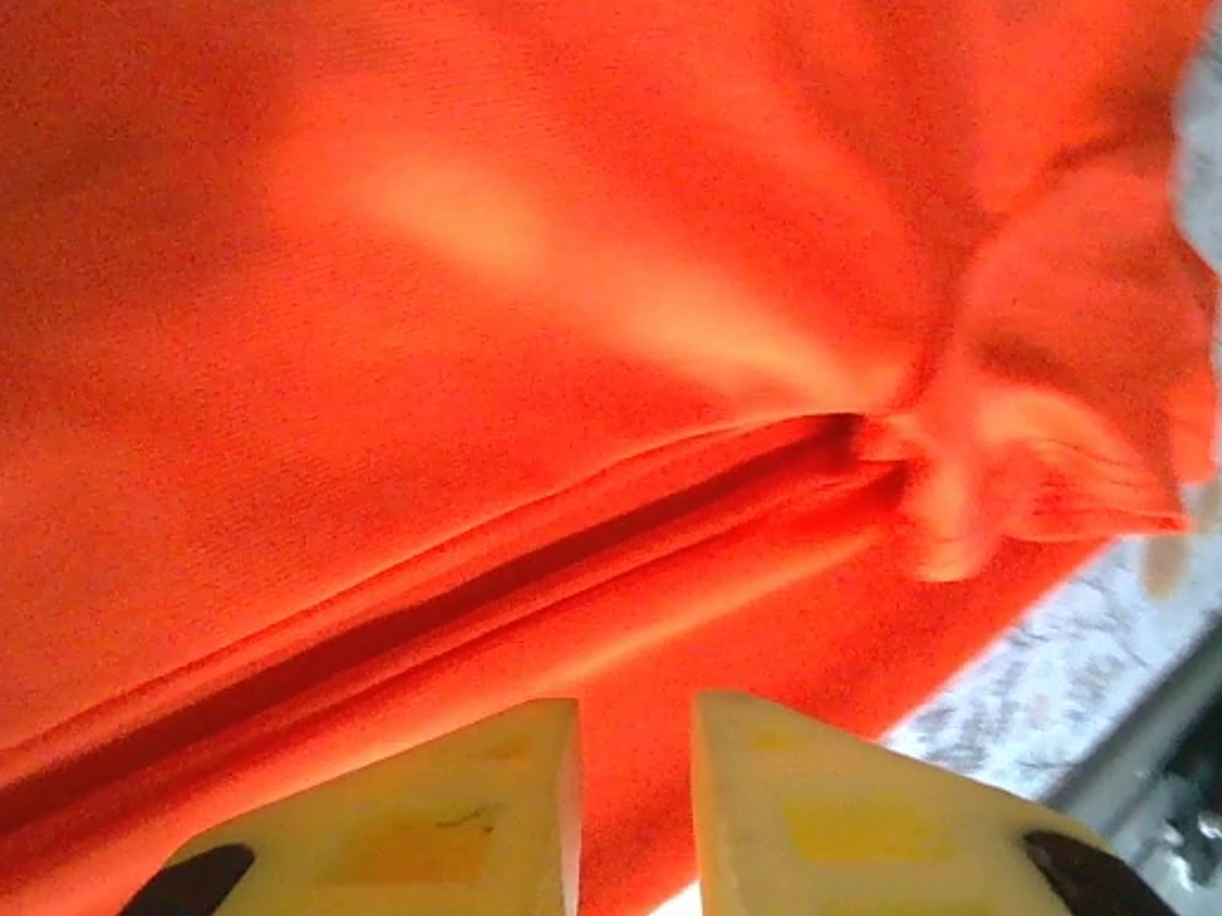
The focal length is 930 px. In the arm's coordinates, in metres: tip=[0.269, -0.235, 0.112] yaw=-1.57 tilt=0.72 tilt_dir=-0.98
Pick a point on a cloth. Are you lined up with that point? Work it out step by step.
Cloth: pixel (425, 300)
Where the gripper would land if it went straight down: (342, 567)
Error right in the image ≈ 0.017 m
Error up in the image ≈ 0.048 m
Image right, in the arm's axes = (cos(yaw), sin(yaw)) = (cos(-1.57), sin(-1.57)) = (0.001, -1.000)
Image up, in the arm's axes = (-sin(yaw), cos(yaw)) = (1.000, 0.001)
Move = error right * image right + error up * image up = 0.017 * (0.001, -1.000) + 0.048 * (1.000, 0.001) = (0.048, -0.017) m
Goal = tip + move = (0.269, -0.235) + (0.048, -0.017) = (0.317, -0.252) m
Length of the move = sqrt(0.048^2 + (-0.017)^2) = 0.051 m
Lined up (within 0.02 m)? 0.051 >= 0.02, so no
